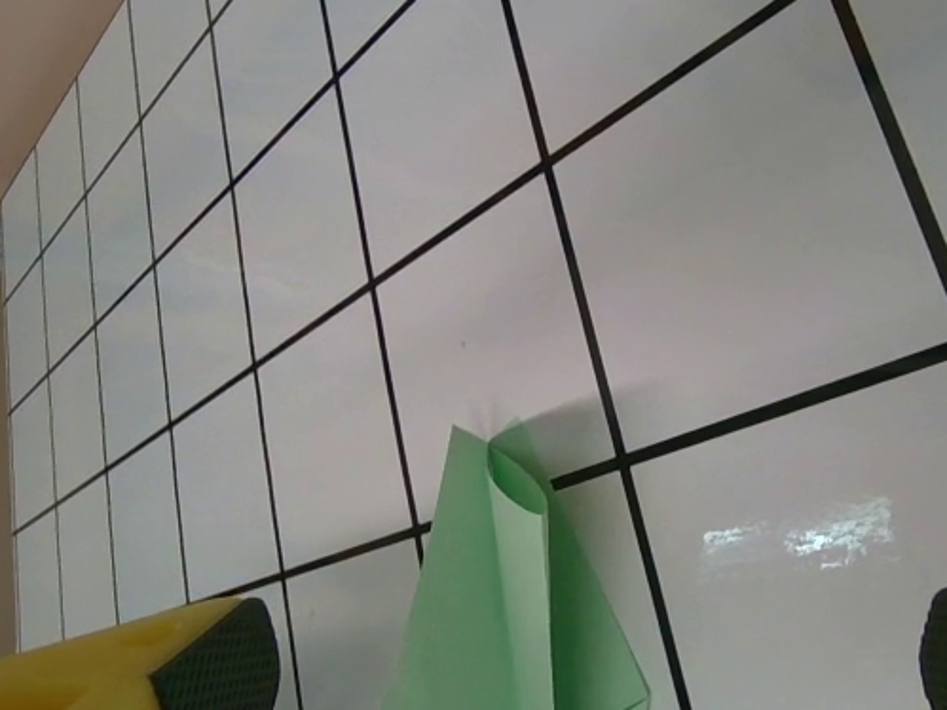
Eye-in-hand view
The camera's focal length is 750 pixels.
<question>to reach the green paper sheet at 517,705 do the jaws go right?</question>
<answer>No.</answer>
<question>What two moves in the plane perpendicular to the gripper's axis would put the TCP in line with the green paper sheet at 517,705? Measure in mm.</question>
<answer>Left by 22 millimetres, down by 124 millimetres.</answer>
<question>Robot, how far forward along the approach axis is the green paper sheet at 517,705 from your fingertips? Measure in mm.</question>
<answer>88 millimetres.</answer>
